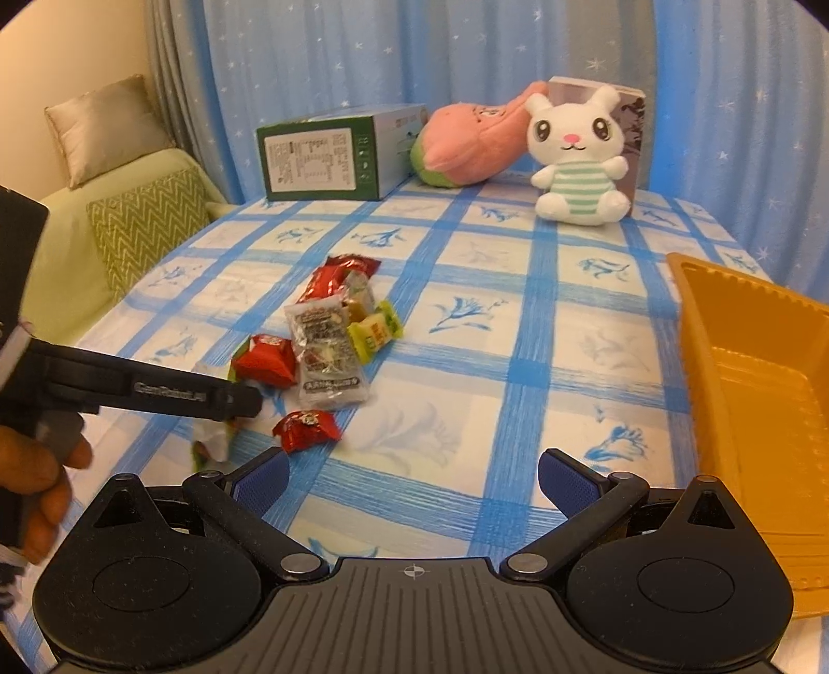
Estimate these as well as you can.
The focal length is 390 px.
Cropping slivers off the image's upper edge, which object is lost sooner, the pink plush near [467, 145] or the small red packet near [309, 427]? the pink plush
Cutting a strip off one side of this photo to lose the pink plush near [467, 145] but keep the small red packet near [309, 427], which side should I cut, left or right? right
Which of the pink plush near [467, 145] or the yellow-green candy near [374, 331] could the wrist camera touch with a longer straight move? the pink plush
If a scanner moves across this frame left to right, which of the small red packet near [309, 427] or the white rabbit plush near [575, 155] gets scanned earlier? the small red packet
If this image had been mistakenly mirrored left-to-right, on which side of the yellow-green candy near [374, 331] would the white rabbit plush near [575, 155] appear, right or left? left
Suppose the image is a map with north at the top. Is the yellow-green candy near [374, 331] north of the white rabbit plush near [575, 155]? no
